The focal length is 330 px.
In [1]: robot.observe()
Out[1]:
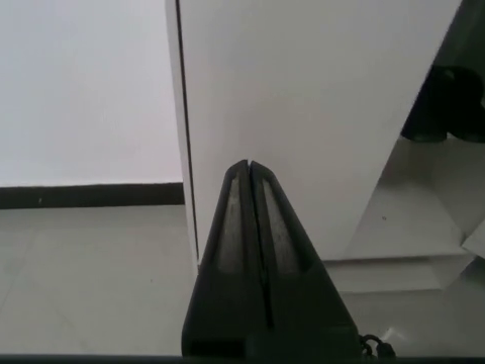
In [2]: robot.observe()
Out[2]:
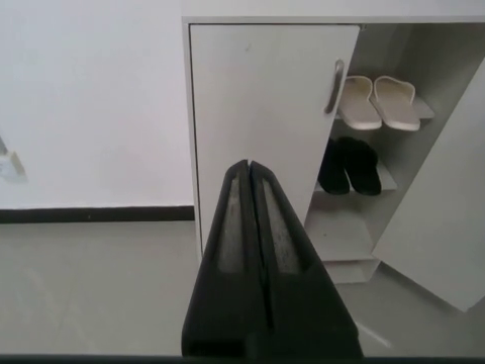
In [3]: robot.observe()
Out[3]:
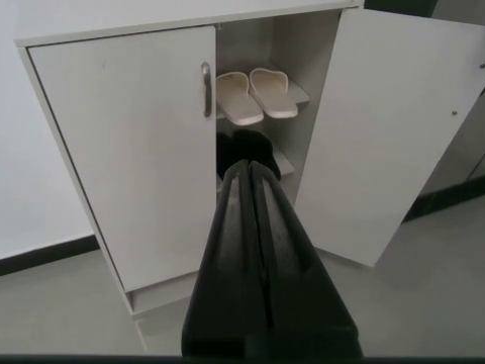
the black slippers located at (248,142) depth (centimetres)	92.6
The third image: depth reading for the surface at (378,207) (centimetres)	80.2
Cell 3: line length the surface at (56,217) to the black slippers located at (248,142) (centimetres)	60.7
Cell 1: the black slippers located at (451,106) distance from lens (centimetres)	53.7
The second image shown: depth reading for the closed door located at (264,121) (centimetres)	59.3
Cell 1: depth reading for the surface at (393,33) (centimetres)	31.0
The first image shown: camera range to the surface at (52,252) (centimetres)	72.3
